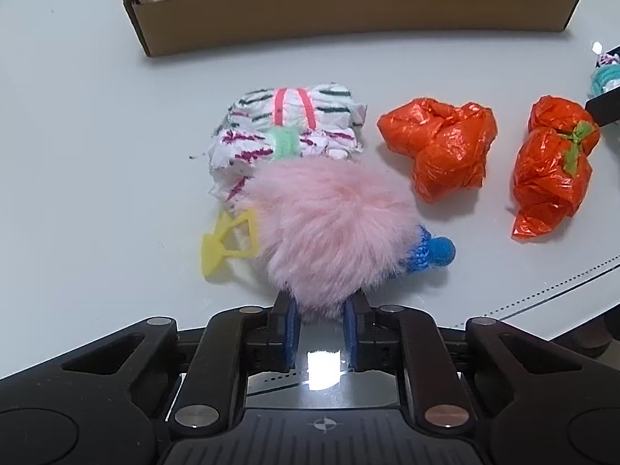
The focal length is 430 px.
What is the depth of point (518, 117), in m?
0.23
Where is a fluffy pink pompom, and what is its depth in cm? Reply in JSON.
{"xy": [331, 229], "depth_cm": 13.9}
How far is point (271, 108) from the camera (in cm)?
19.5
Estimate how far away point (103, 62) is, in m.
0.27
